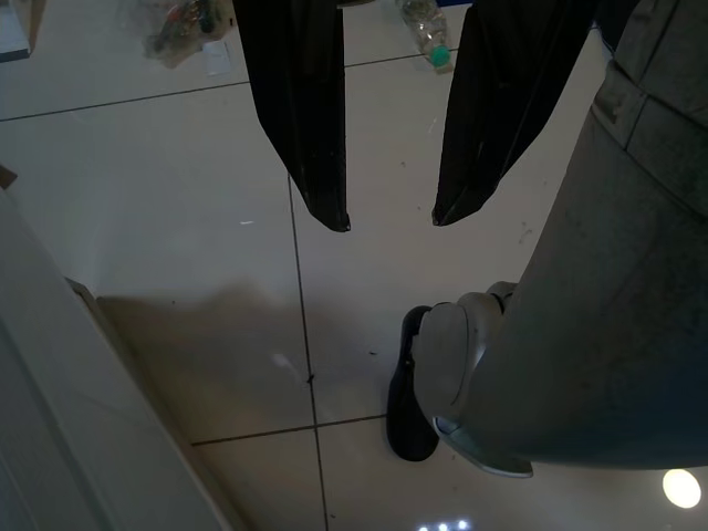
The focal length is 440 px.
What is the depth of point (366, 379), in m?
0.59
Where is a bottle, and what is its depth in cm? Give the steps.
Position in the image: (426, 28)
Edges: (413, 40), (446, 24)
Size in the image = √((446 − 413)² + (40 − 24)²) = 37 px
True size ≈ 5.7 cm
Distance = focal length × true size / size in the image = 440 × 5.7 / 37 = 67.8 cm
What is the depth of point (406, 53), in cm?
71.5
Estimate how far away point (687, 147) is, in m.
0.08
